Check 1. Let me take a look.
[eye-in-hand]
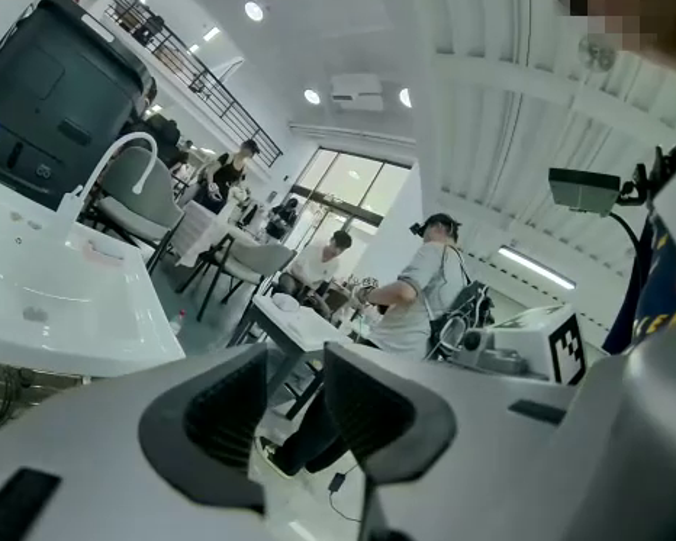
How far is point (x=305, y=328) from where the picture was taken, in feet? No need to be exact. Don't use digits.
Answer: four feet
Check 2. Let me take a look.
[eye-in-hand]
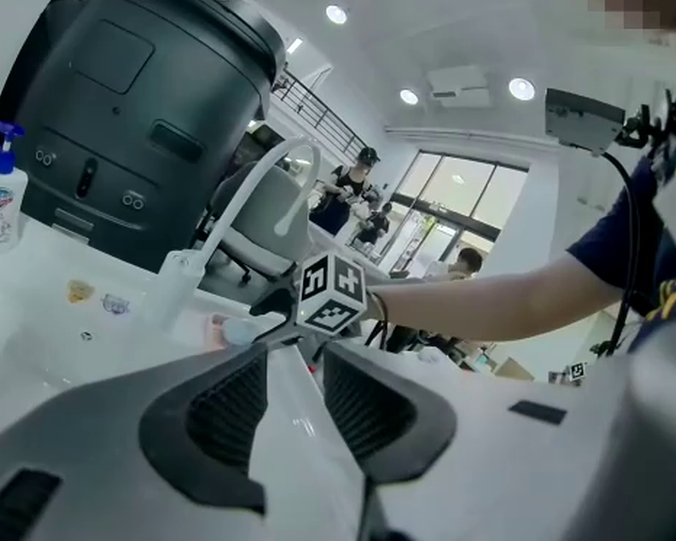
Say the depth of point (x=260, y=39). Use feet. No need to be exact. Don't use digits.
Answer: one foot
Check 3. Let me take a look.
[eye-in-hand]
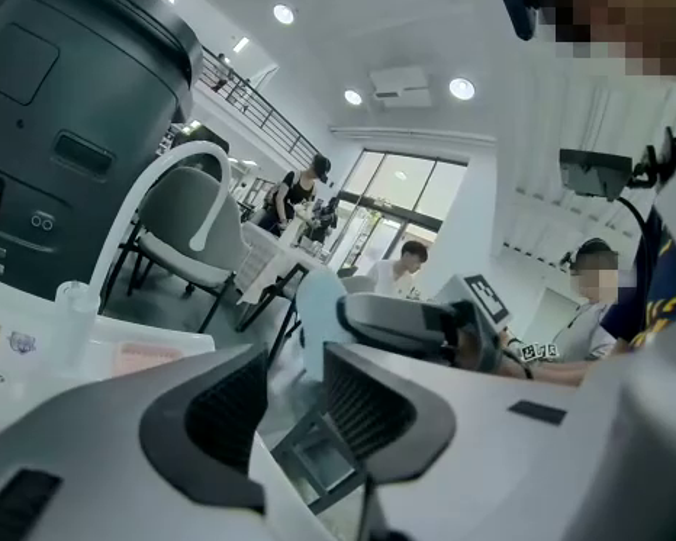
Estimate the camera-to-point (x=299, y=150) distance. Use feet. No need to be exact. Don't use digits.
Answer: eighteen feet
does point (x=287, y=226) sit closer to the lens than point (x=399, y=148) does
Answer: yes
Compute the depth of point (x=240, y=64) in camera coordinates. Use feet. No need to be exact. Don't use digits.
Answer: eleven feet
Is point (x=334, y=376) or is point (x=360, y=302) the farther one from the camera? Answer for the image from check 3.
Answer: point (x=360, y=302)
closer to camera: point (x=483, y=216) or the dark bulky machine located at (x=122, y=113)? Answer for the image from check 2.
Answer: the dark bulky machine located at (x=122, y=113)
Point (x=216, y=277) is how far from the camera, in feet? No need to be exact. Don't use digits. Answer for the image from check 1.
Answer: four feet
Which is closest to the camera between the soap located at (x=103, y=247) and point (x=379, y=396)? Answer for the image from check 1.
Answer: point (x=379, y=396)
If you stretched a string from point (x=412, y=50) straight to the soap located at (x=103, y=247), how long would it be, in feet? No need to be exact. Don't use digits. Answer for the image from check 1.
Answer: seven feet
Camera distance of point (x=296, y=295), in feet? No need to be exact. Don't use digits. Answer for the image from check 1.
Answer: six feet
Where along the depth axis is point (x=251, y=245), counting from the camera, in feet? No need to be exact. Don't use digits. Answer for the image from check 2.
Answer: three feet
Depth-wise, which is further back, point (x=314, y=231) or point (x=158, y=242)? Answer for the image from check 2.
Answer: point (x=314, y=231)
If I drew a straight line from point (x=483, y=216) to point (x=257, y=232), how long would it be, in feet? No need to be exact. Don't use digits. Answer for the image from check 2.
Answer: seventeen feet
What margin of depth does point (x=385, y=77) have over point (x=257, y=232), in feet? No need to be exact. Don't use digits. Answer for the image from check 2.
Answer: eleven feet
